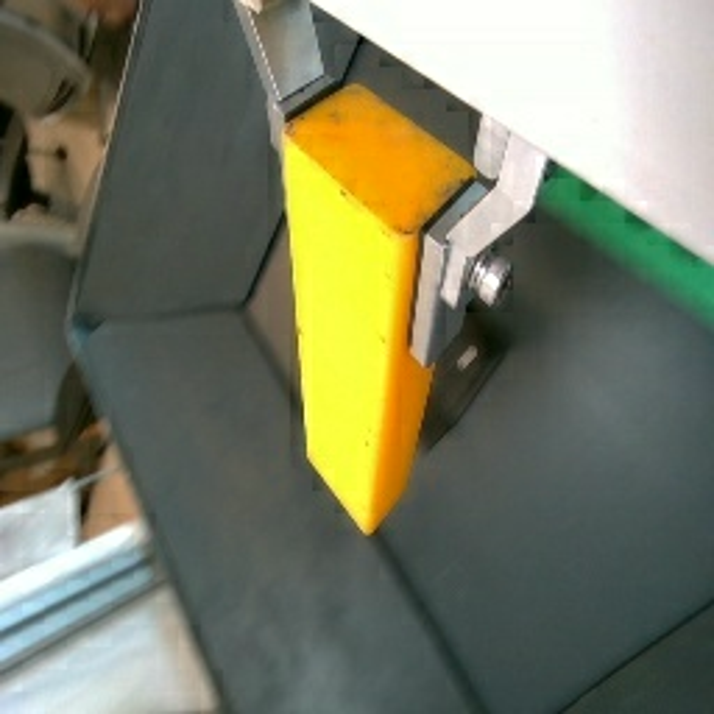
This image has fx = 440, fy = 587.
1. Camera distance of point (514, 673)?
42.1 cm
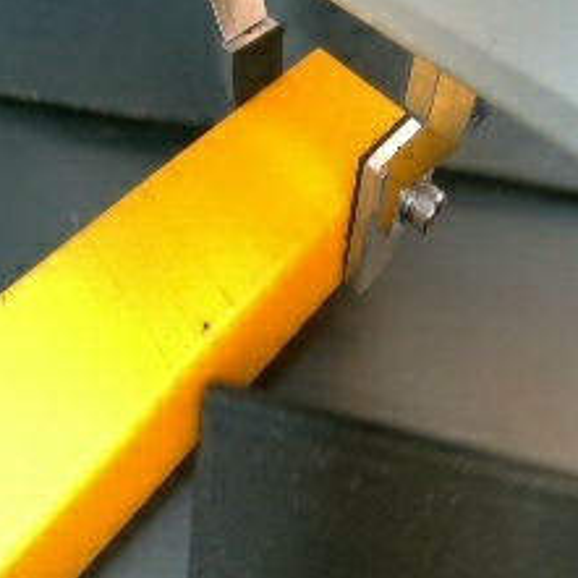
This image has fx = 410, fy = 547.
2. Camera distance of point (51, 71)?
21.7 cm
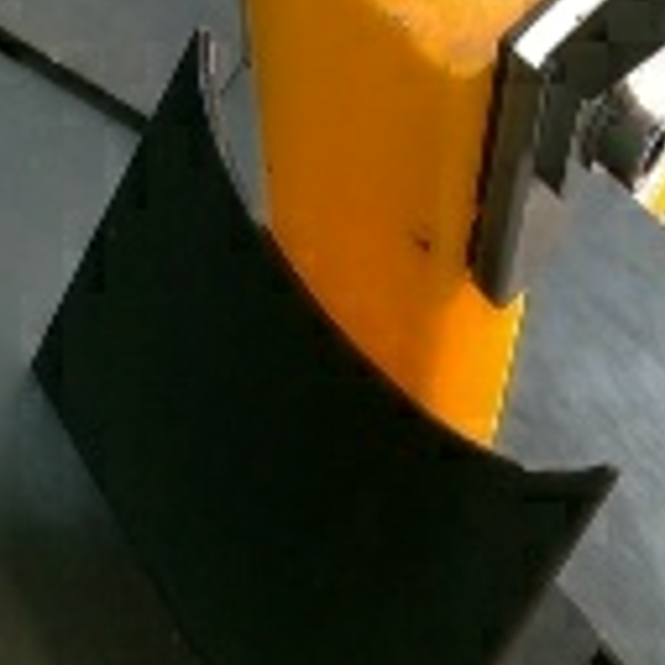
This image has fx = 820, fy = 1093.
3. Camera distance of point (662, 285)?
45.5 cm
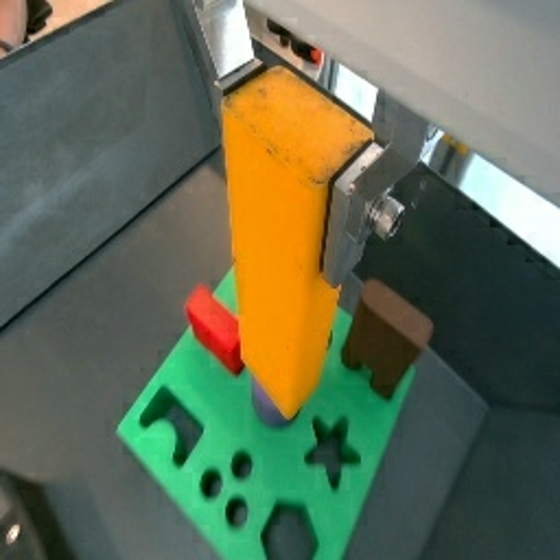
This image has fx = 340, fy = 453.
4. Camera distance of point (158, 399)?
37.1 cm
